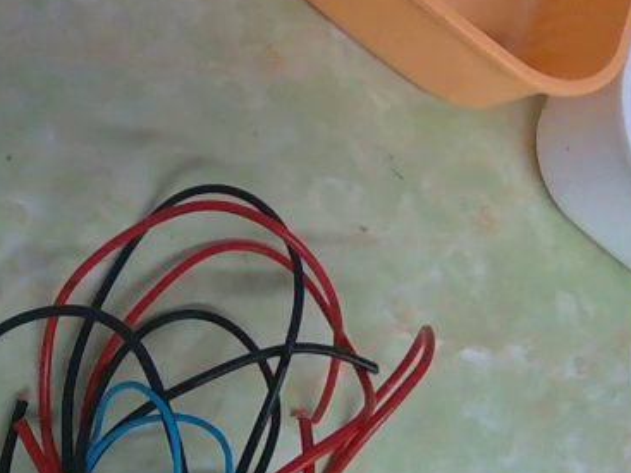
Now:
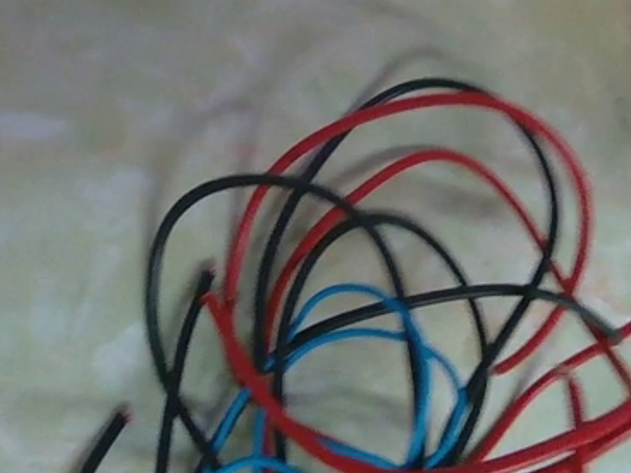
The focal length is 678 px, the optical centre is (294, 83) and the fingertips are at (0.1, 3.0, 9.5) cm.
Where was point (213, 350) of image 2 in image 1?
[37, 469]
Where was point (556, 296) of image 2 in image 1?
[315, 346]
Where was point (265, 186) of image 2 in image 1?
[54, 317]
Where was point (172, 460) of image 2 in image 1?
out of view
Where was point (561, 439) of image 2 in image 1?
[293, 464]
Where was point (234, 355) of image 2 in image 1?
[47, 470]
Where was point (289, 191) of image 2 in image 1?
[80, 317]
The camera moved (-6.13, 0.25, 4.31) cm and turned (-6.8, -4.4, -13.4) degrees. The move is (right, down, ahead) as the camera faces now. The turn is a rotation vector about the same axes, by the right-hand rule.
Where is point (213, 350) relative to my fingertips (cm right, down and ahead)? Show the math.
In image 1: (37, 469)
Lens distortion: small
Corrected for the turn = (37, 469) rotated by (6.8, 4.4, 13.4) degrees = (40, 303)
Parallax in x = 40 - 213 = -173 px
Pixels from centre = 40 - 294 = -254 px
Depth = (focal length * move right - pixels from centre * move ahead) / parallax = (678 * (-6.13) - (-254) * 4.31) / (-173) = (-4156.14 - (-1094.74)) / (-173) = -3061.4 / (-173) = 17.7 cm
Right of the camera = (x - centre x) * depth / focal length = (213 - 294) * 17.7 / 678 = -2.1 cm
Down from the camera = (y - centre y) * depth / focal length = (350 - 83) * 17.7 / 678 = 7.0 cm
Offset = (right, down, depth) - fingertips = (-2.1, 7.0, 17.7) - (0.1, 3.0, 9.5) = (-2.2, 4.0, 8.2) cm
Between the fingers? no
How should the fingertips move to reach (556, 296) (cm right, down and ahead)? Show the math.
In image 1: (315, 346)
Lens distortion: small
Corrected for the turn = (315, 346) rotated by (6.8, 4.4, 13.4) degrees = (315, 262)
Parallax in x = 315 - 556 = -241 px
Pixels from centre = 315 - 294 = 21 px
Depth = (focal length * move right - pixels from centre * move ahead) / parallax = (678 * (-6.13) - 21 * 4.31) / (-241) = (-4156.14 - 90.51) / (-241) = -4246.65 / (-241) = 17.6 cm
Right of the camera = (x - centre x) * depth / focal length = (556 - 294) * 17.6 / 678 = 6.8 cm
Down from the camera = (y - centre y) * depth / focal length = (296 - 83) * 17.6 / 678 = 5.5 cm
Offset = (right, down, depth) - fingertips = (6.8, 5.5, 17.6) - (0.1, 3.0, 9.5) = (6.7, 2.5, 8.1) cm
Between the fingers? no
